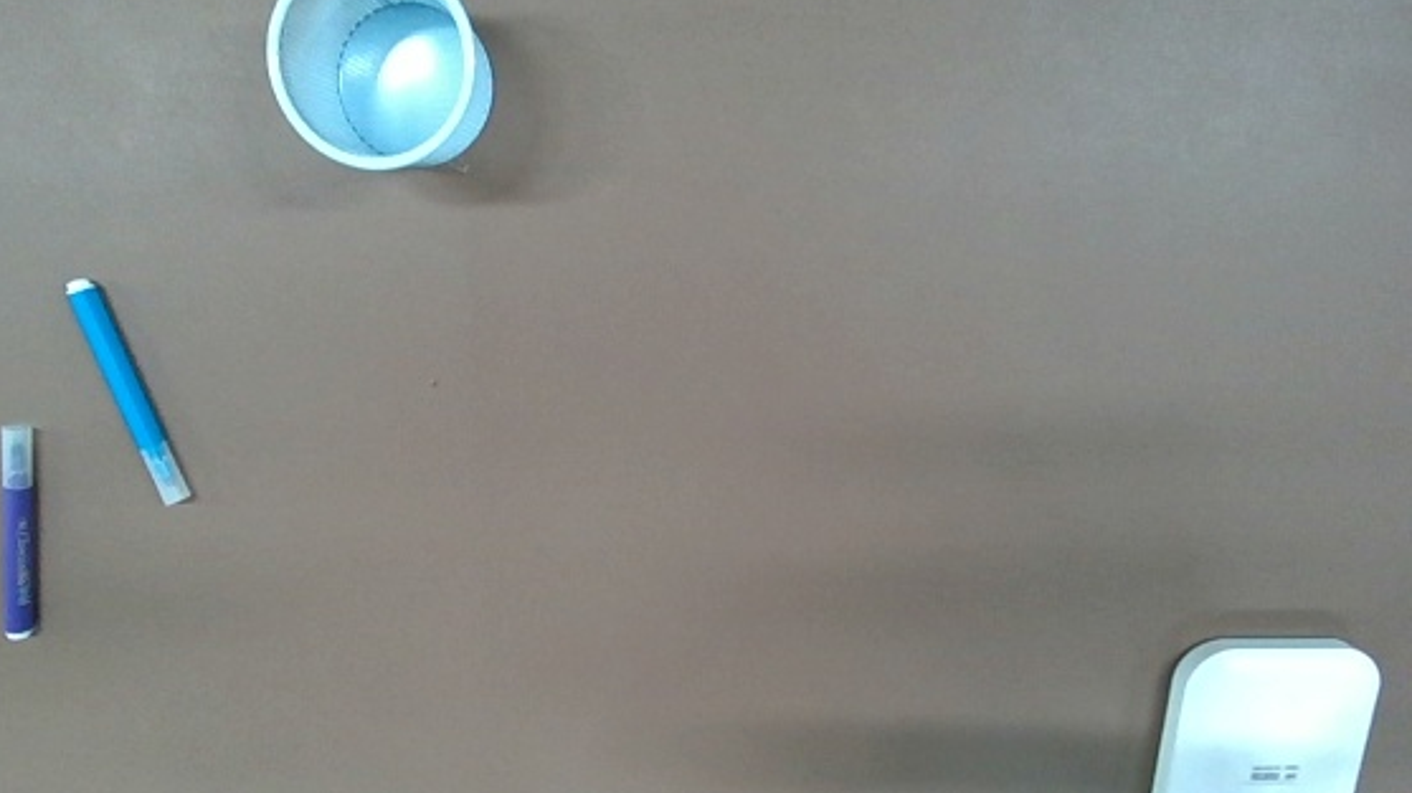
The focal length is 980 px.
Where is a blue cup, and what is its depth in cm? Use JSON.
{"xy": [378, 62], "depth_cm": 49.2}
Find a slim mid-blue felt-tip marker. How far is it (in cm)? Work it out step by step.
Location: (84, 295)
Edges: (77, 278), (177, 503)
Apparent size = √((177 − 77)² + (503 − 278)²) = 246 px
True size ≈ 13.3 cm
Distance from the camera = focal length × true size / apparent size = 980 × 13.3 / 246 = 53.0 cm
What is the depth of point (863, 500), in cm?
56.9
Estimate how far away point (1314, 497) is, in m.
0.568
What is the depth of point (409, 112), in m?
0.499
